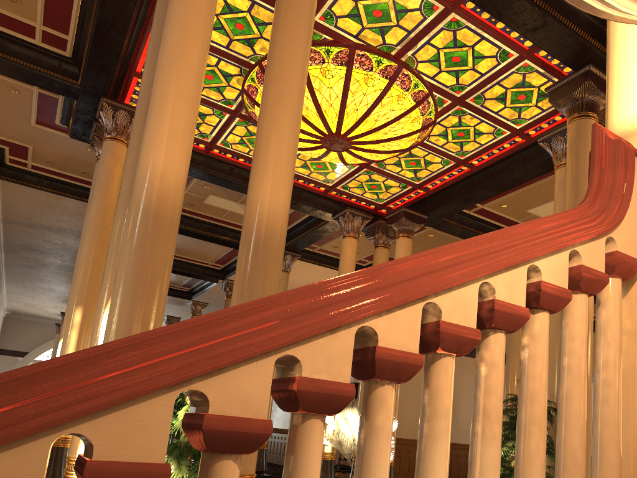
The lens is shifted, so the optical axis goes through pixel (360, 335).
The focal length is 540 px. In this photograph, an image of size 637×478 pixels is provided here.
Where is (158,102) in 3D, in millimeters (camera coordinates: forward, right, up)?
(3838, -1458, 1653)

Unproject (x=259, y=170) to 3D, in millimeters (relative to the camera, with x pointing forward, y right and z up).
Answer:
(4235, -812, 1288)

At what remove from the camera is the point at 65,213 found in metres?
14.1

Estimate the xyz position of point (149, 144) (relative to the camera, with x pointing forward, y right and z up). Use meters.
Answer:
(3.78, -1.50, 1.33)

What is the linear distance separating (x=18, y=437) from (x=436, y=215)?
11128mm

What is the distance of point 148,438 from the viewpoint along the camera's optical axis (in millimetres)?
676

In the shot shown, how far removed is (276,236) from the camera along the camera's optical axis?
13.7 ft

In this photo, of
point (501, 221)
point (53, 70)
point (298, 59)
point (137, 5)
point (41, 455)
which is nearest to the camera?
point (41, 455)

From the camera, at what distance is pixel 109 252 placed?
4.40 meters

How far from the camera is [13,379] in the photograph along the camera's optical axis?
25.2 inches

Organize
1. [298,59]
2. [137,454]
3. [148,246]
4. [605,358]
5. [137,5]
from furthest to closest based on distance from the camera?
[137,5] → [298,59] → [148,246] → [605,358] → [137,454]

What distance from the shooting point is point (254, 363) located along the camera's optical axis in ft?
2.50

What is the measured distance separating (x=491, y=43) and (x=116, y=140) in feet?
18.3

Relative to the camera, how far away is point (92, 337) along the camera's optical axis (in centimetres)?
427

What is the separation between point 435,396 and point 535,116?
27.1 feet

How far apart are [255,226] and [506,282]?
132 inches

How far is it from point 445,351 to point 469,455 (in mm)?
222

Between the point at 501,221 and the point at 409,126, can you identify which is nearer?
the point at 409,126

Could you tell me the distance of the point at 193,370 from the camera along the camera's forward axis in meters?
0.71

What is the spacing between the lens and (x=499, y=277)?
1.05 metres

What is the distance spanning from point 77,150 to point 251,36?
533 centimetres

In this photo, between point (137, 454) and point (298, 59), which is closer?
point (137, 454)

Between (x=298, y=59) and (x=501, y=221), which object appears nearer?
(x=298, y=59)
